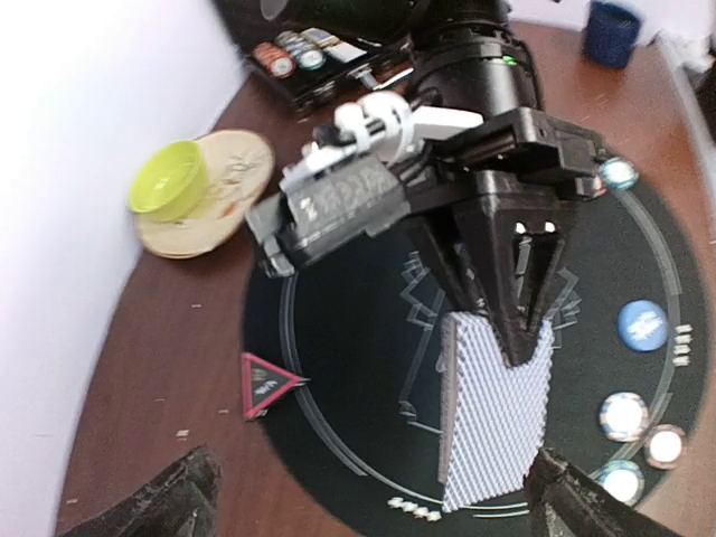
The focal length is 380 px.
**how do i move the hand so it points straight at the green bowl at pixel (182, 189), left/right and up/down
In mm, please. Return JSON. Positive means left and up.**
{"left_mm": 211, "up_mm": 22}

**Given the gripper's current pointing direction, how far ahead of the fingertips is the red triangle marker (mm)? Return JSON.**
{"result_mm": 191}

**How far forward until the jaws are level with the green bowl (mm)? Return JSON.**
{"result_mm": 321}

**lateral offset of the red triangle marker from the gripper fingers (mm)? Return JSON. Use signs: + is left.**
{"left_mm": 96}

